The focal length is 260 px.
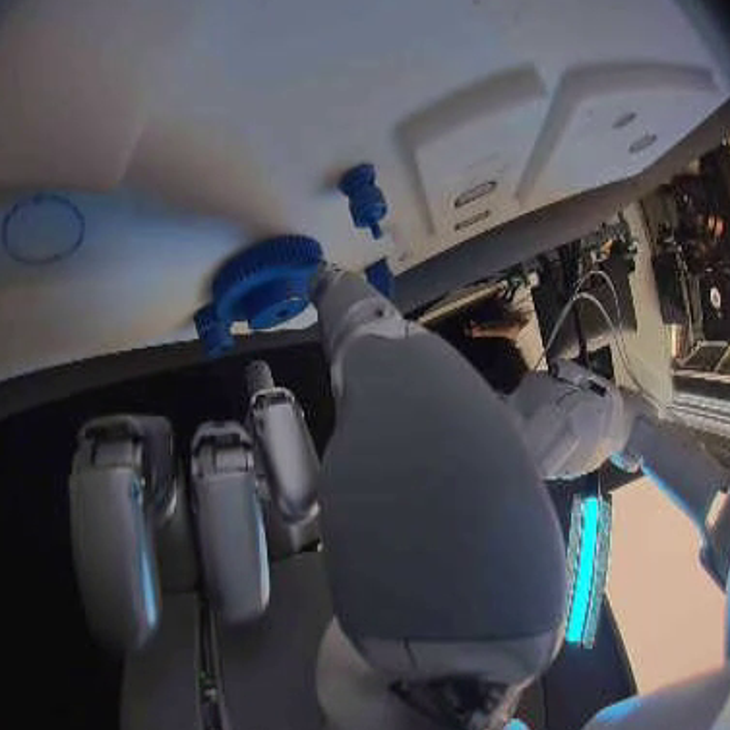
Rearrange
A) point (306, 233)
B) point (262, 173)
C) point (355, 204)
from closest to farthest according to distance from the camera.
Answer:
1. point (262, 173)
2. point (355, 204)
3. point (306, 233)

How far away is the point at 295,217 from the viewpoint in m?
0.102

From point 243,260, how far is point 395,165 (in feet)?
0.237

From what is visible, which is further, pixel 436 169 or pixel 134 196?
pixel 436 169

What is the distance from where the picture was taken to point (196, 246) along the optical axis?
0.273ft

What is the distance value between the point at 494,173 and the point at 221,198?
130mm

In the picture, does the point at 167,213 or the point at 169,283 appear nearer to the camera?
the point at 167,213

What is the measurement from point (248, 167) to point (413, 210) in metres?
0.100

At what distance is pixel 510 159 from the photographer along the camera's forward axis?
109 mm

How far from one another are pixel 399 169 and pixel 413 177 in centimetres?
1.2

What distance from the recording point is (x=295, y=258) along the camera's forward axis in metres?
0.113

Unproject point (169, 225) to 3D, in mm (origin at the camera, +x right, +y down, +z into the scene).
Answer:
(-61, -38, 65)

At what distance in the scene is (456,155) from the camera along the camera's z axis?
9.7cm

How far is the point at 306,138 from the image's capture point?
65 millimetres

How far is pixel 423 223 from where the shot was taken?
16.4 cm

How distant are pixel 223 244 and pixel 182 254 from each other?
0.055ft

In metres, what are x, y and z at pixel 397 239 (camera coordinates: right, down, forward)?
(0.023, -0.069, 0.174)

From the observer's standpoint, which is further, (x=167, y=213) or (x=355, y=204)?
(x=355, y=204)

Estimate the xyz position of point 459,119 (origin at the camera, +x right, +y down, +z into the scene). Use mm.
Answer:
(35, -70, 76)

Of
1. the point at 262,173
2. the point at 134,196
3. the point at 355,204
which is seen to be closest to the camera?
the point at 134,196

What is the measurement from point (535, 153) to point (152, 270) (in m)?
0.182

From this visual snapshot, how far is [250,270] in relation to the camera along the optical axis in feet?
0.349

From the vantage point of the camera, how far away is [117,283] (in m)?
0.069
